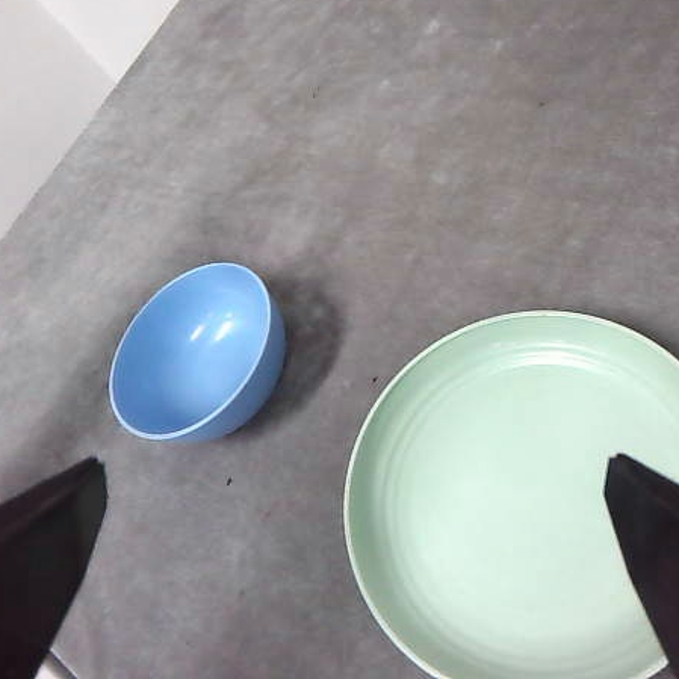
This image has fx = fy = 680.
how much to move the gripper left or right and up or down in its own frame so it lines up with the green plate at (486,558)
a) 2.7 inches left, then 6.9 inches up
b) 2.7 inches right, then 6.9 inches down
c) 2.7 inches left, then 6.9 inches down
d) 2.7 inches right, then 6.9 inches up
b
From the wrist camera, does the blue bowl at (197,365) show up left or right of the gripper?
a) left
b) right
a
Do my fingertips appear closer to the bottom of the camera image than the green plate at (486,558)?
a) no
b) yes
a
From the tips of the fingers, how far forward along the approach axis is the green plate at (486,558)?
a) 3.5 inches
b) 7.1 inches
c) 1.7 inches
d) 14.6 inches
b
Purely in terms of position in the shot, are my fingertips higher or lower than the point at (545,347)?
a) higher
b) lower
b
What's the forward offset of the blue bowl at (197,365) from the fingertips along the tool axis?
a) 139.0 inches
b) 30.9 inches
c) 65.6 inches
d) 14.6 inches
d
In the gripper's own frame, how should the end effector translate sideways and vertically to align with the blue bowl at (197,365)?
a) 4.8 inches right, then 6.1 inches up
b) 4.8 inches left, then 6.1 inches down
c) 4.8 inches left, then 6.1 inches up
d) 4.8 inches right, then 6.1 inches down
b
